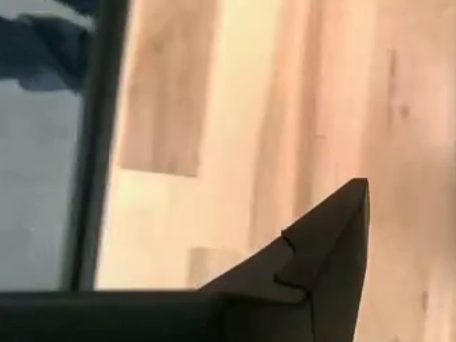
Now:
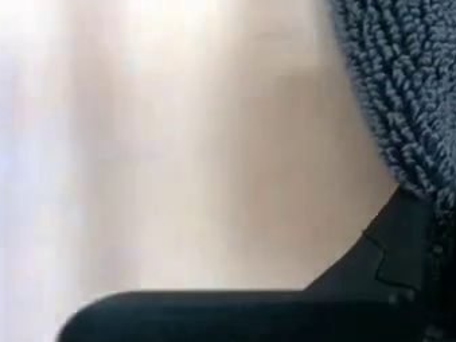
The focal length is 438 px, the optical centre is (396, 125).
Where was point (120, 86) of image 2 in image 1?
[320, 110]
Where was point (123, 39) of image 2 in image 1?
[324, 89]
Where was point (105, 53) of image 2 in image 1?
[316, 94]
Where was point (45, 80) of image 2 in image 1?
[289, 104]
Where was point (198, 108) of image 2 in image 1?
[353, 124]
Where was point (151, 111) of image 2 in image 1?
[332, 122]
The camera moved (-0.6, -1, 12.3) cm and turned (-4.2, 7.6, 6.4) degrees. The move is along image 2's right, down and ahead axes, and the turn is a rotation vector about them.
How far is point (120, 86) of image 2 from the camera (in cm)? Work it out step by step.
Match in image 1: (320, 110)
Lens distortion: small
With the camera's turn undone = (320, 110) rotated by (4.2, -7.6, -6.4) degrees = (255, 89)
Shift in x = 255 − 120 = 135 px
Pixels from centre = 255 − 396 = -141 px
Depth = (focal length × move right − pixels from centre × move ahead) / shift = (438 × (-0.6) − (-141) × 12.3) / 135 = (-262.8 − (-1734.3)) / 135 = 1471.5 / 135 = 10.9 cm
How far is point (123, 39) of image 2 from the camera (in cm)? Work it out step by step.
Match in image 1: (324, 89)
Lens distortion: small
With the camera's turn undone = (324, 89) rotated by (4.2, -7.6, -6.4) degrees = (256, 67)
Shift in x = 256 − 123 = 133 px
Pixels from centre = 256 − 396 = -140 px
Depth = (focal length × move right − pixels from centre × move ahead) / shift = (438 × (-0.6) − (-140) × 12.3) / 133 = (-262.8 − (-1722)) / 133 = 1459.2 / 133 = 11.0 cm
